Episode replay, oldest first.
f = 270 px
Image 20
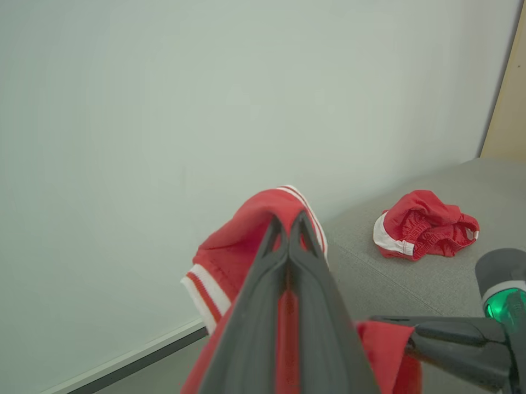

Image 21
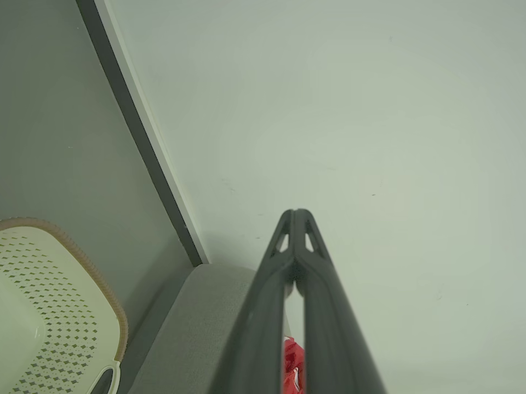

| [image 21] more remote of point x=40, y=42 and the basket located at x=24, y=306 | point x=40, y=42 |
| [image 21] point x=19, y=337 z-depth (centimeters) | 43.2 |
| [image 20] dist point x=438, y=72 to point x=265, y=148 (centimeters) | 76.2 |
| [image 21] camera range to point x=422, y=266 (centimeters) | 72.5 |
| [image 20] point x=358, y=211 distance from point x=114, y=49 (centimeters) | 61.3 |
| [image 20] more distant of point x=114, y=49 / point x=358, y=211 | point x=358, y=211 |
